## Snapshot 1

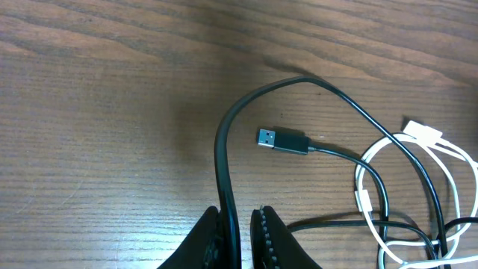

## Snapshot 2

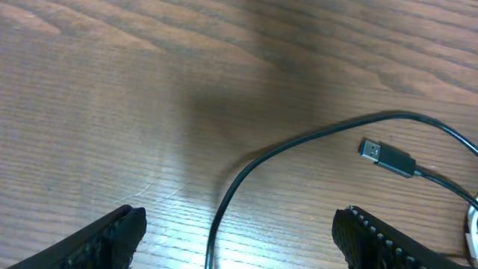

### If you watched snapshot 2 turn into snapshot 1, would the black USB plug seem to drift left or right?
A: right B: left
B

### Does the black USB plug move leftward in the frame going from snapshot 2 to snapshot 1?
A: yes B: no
A

